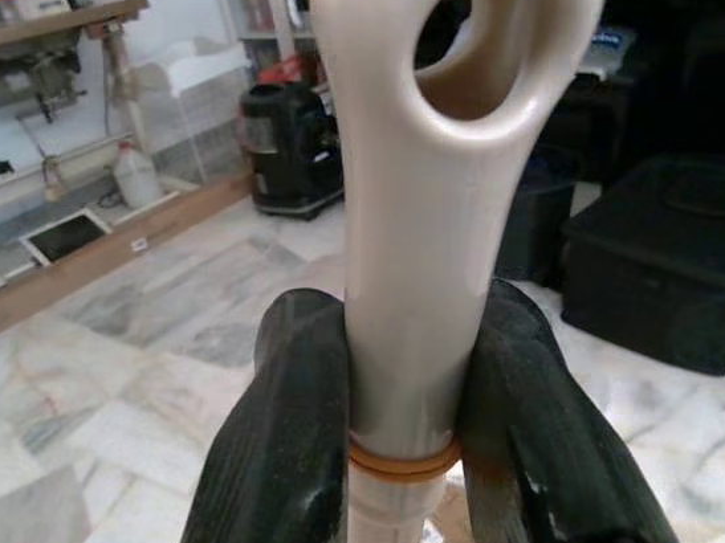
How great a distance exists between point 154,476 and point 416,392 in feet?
3.66

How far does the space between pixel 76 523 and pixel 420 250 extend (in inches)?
45.64

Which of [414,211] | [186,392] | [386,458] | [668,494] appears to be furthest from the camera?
[186,392]

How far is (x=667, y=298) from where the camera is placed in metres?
1.01

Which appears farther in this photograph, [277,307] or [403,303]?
[277,307]

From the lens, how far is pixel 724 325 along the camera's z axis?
0.98m

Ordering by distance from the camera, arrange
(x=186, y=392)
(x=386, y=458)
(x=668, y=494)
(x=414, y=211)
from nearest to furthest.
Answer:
(x=414, y=211)
(x=386, y=458)
(x=668, y=494)
(x=186, y=392)

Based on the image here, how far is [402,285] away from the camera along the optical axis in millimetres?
71

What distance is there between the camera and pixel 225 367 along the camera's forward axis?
1.28 m

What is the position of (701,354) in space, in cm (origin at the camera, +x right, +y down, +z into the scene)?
(66.1, 16.2, 103.9)

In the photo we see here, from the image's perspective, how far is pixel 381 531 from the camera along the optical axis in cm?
10.9

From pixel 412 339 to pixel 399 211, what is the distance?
20 mm

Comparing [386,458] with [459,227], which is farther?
[386,458]

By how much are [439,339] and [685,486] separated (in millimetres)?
1029

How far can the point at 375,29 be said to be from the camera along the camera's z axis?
73 mm

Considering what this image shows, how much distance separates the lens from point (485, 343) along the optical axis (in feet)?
0.26

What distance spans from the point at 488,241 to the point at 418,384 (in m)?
0.02

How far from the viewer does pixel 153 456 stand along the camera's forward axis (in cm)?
108.7

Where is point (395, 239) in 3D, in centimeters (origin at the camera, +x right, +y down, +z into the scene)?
(0.4, -0.4, 6.7)

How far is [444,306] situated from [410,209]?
1.6cm

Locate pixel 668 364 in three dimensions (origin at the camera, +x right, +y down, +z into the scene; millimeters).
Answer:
(628, 192, 1092)

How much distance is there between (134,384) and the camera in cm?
127.1

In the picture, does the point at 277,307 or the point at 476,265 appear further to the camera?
the point at 277,307
